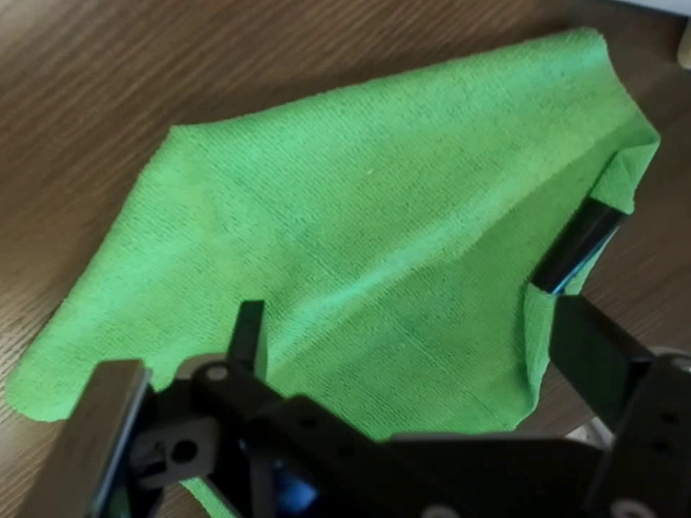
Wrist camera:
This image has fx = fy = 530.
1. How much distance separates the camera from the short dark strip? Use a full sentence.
The camera's distance to the short dark strip comes out to 10.6 in.
